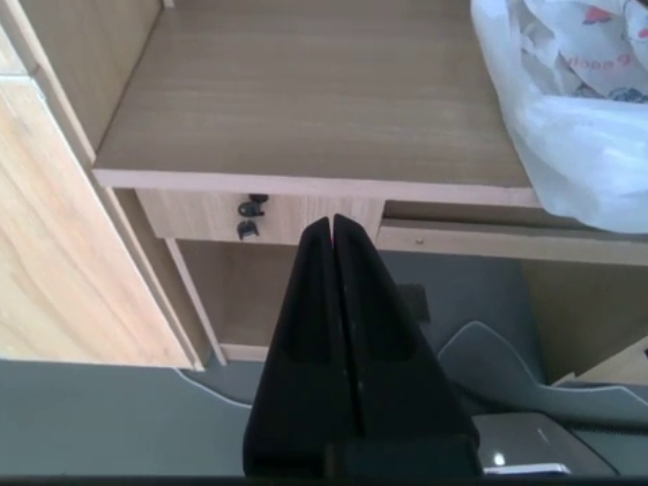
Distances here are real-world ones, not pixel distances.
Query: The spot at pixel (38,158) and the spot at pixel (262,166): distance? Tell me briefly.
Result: I'd say 22 cm.
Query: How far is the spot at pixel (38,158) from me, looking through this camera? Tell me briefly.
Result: Maybe 41 cm.
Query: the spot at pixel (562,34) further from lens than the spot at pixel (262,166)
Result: yes
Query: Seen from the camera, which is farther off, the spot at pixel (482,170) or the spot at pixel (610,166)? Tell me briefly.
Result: the spot at pixel (482,170)
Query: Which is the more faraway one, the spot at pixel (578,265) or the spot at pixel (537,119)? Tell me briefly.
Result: I'd go with the spot at pixel (578,265).
